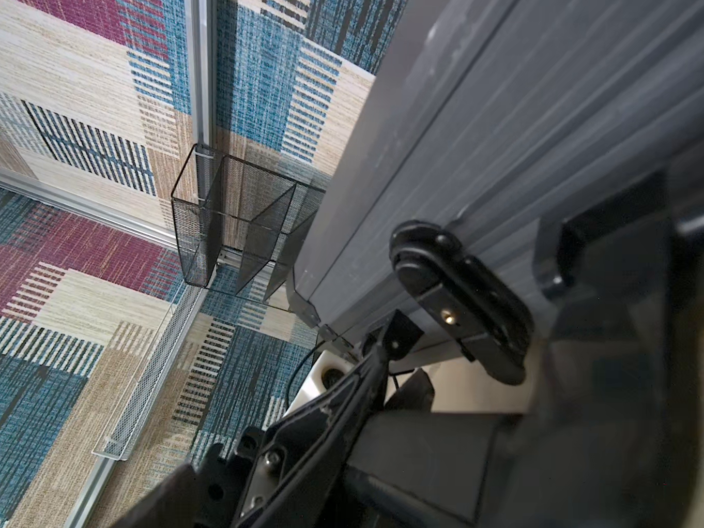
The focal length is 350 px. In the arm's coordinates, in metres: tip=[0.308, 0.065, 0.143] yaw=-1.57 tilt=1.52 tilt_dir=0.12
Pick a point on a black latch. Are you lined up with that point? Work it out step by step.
Black latch: at (447, 280)
Going straight down, the gripper lands at: (386, 484)
Offset right in the image ≈ 0.043 m
Offset up in the image ≈ 0.037 m
Image right, in the arm's axes = (cos(yaw), sin(yaw)) = (cos(-1.57), sin(-1.57)) = (0.001, -1.000)
Image up, in the arm's axes = (-sin(yaw), cos(yaw)) = (1.000, 0.001)
Move = offset right × image right + offset up × image up = 0.043 × (0.001, -1.000) + 0.037 × (1.000, 0.001) = (0.037, -0.043) m
Goal = tip + move = (0.308, 0.065) + (0.037, -0.043) = (0.345, 0.022) m
Distance to move = √(0.037² + (-0.043)²) = 0.057 m
Lined up (within 0.02 m)? 0.057 ≥ 0.02, so no
